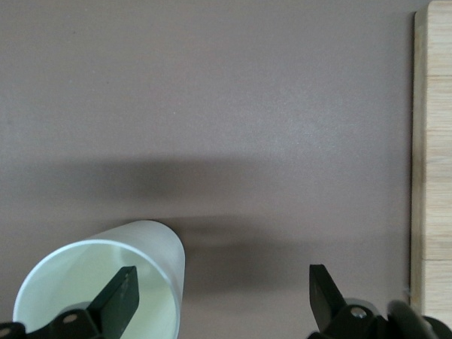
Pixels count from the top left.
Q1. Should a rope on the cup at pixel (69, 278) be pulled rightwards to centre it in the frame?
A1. Yes

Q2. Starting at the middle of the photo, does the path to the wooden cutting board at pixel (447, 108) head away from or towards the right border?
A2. Towards

